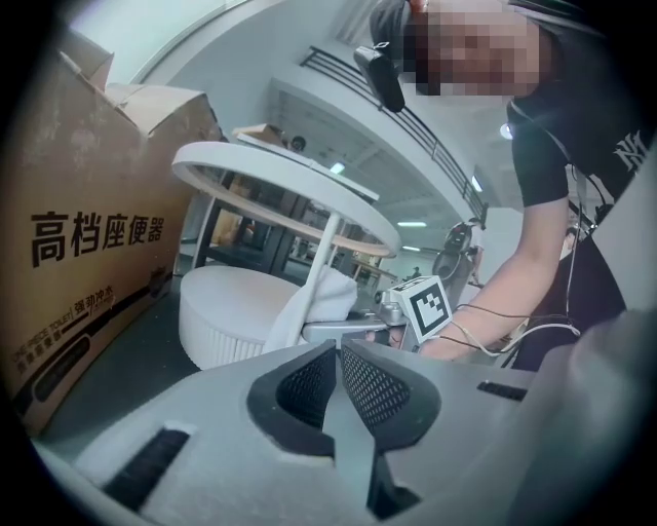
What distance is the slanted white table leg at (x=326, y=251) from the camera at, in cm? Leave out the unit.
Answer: 17.2
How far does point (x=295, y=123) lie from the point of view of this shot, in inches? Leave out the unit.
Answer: 101.5
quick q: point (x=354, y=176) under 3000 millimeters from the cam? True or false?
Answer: False
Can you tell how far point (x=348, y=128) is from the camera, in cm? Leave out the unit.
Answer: 236.8
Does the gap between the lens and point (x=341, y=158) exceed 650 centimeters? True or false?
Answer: False
